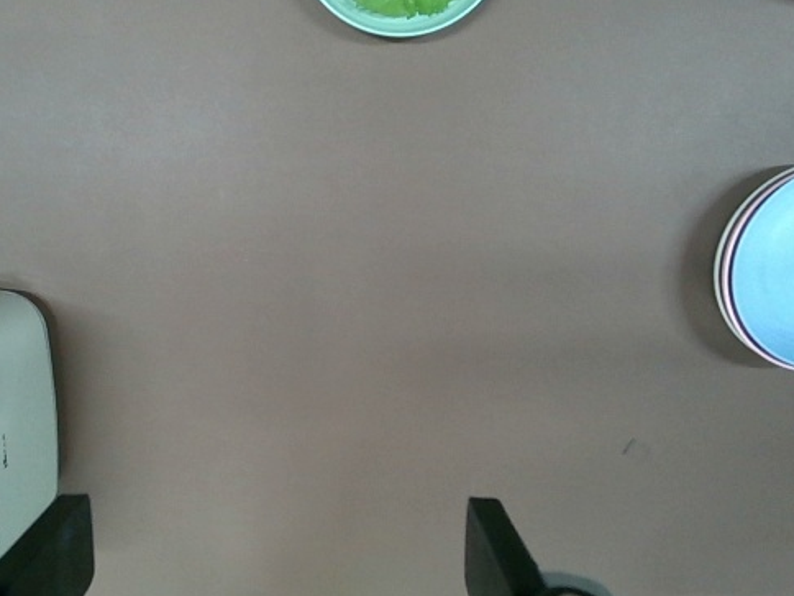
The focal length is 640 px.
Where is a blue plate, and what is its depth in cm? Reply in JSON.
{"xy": [784, 268], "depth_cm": 60.5}
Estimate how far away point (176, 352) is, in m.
0.647
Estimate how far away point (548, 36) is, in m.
0.596
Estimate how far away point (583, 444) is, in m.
0.653
